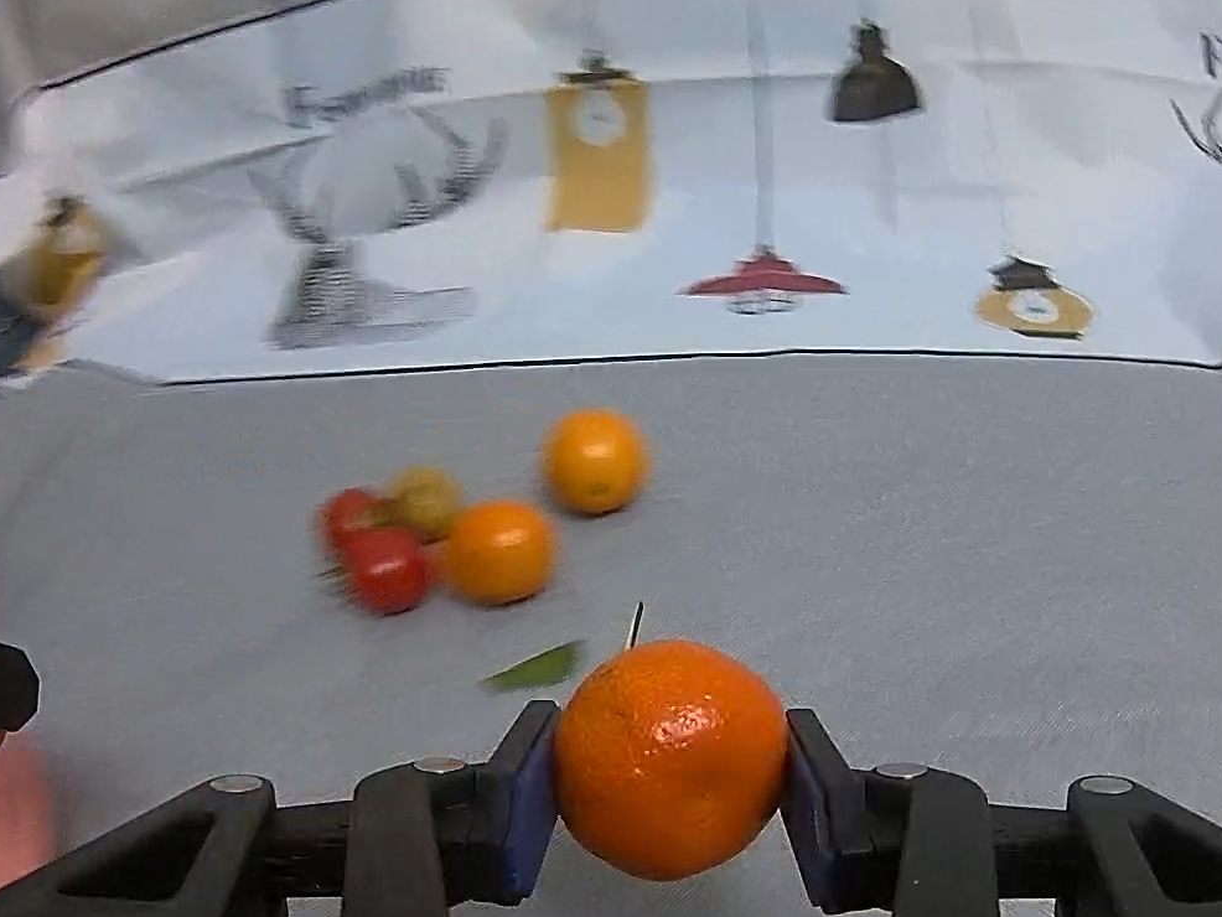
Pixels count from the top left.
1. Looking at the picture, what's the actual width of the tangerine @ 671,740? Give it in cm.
3.2
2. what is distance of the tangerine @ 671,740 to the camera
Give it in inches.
4.8
